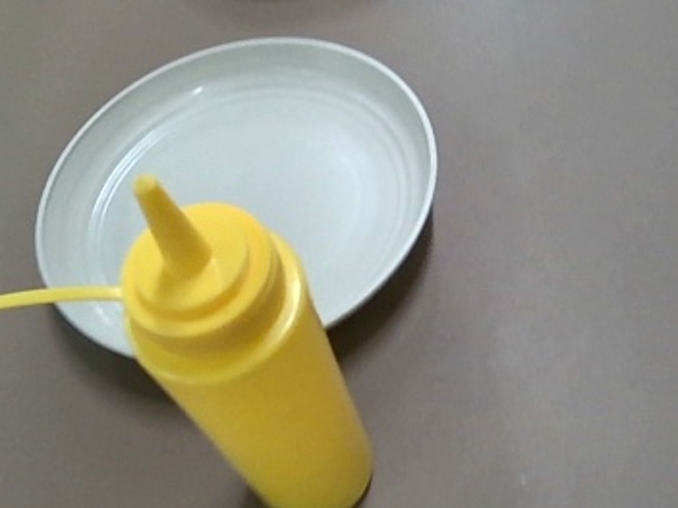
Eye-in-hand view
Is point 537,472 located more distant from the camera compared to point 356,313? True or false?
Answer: False.
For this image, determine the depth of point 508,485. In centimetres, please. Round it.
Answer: 28
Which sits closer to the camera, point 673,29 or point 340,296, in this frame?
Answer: point 340,296
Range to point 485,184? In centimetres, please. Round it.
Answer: 36
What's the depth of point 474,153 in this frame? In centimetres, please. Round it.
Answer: 38
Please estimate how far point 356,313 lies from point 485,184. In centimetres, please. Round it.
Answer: 9
